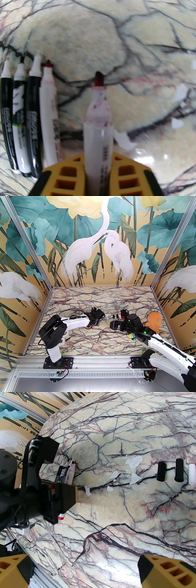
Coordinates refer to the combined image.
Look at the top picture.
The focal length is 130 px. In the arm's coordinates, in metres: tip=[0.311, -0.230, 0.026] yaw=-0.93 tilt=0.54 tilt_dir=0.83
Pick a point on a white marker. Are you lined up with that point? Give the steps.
White marker: pixel (98, 138)
Where the gripper would land: (92, 145)
Gap right in the picture ≈ 0.008 m
Gap up in the picture ≈ 0.024 m
Picture right, in the arm's axes = (cos(yaw), sin(yaw)) = (cos(-0.93), sin(-0.93)) = (0.598, -0.802)
Picture up, in the arm's axes = (-sin(yaw), cos(yaw)) = (0.802, 0.598)
Move = gap right × picture right + gap up × picture up = 0.008 × (0.598, -0.802) + 0.024 × (0.802, 0.598) = (0.024, 0.008) m
Goal = tip + move = (0.311, -0.230) + (0.024, 0.008) = (0.335, -0.222) m
Length of the move = √(0.024² + 0.008²) = 0.025 m
Lined up (within 0.02 m)? 0.025 ≥ 0.02, so no
